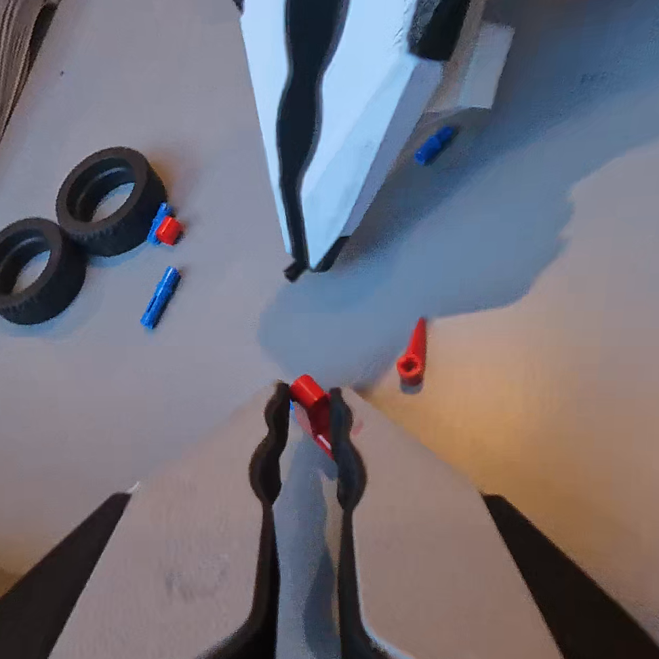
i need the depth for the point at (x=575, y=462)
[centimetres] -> around 14.6 centimeters
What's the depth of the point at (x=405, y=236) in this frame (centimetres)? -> around 19.6 centimeters
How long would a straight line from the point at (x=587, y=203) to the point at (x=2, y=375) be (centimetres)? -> around 22.0 centimeters
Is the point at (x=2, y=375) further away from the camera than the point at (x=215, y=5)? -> no
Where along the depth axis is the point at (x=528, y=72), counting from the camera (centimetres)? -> around 21.5 centimeters
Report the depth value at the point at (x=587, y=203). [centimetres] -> around 18.4 centimeters
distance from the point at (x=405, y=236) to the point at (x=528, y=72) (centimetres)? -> around 7.4 centimeters
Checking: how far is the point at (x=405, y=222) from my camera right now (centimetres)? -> around 19.9 centimeters
